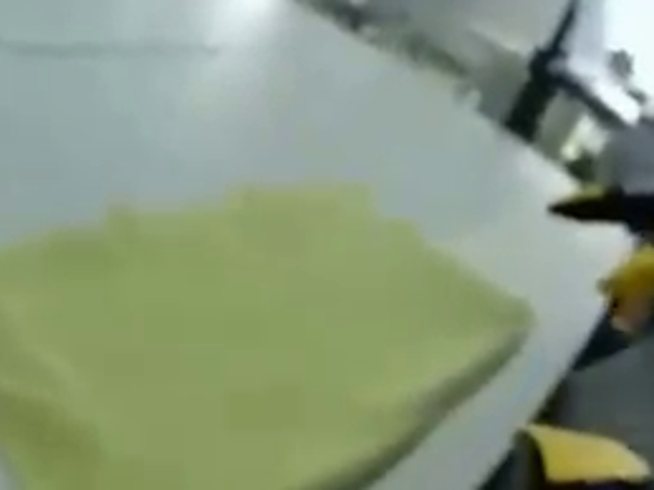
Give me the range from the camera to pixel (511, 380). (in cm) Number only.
37.5

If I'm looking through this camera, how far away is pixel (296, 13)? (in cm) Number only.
103.8

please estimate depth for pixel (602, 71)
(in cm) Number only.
107.7

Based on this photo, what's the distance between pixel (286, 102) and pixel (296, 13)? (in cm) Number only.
51.3

